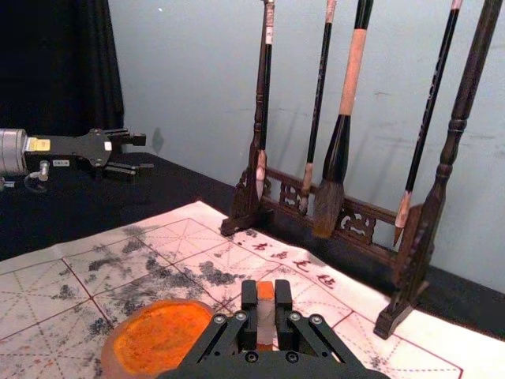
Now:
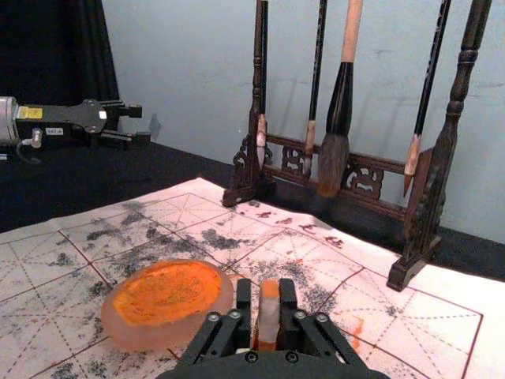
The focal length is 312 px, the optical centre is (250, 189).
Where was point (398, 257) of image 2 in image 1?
[386, 301]
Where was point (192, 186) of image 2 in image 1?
[192, 211]
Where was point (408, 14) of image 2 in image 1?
[406, 61]
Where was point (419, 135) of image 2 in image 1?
[410, 191]
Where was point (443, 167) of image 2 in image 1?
[432, 224]
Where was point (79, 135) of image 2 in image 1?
[84, 167]
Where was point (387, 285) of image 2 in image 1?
[374, 332]
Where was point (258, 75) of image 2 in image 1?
[260, 111]
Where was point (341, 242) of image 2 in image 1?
[333, 281]
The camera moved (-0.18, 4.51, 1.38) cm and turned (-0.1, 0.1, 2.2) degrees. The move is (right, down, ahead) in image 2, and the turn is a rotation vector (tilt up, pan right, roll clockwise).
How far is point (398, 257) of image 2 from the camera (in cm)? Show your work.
Match in image 1: (386, 301)
Lens distortion: small
With the camera's turn undone = (386, 301) rotated by (0.1, -0.1, -2.2) degrees = (389, 295)
Parallax in y = 295 - 257 = 38 px
Pixels from centre = 295 - 189 = 106 px
Depth = (focal length × move down - pixels from centre × move ahead) / parallax = (312 × 4.51 - 106 × 1.38) / 38 = (1407.12 - 146.28) / 38 = 1260.84 / 38 = 33.2 cm
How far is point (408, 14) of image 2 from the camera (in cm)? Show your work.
Match in image 1: (406, 61)
Lens distortion: small
With the camera's turn undone = (406, 61) rotated by (0.1, -0.1, -2.2) degrees = (400, 55)
Parallax in y = 55 - 14 = 41 px
Pixels from centre = 55 - 189 = -134 px
Depth = (focal length × move down - pixels from centre × move ahead) / parallax = (312 × 4.51 - (-134) × 1.38) / 41 = (1407.12 - (-184.92)) / 41 = 1592.04 / 41 = 38.8 cm
